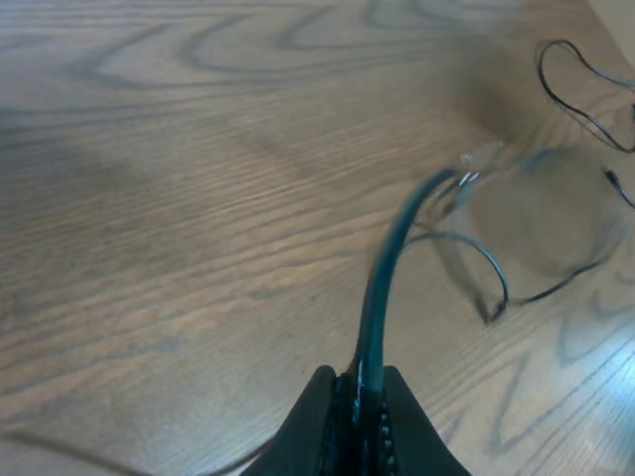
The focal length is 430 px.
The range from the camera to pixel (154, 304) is 0.341 m.
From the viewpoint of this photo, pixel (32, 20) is 0.389 m away.
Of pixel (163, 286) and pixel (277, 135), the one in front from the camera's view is pixel (163, 286).
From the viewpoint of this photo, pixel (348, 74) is 0.497 m away.
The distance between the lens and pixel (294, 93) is 0.459 m.
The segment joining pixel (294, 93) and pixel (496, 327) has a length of 0.330 m.
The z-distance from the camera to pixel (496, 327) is 0.443 m.
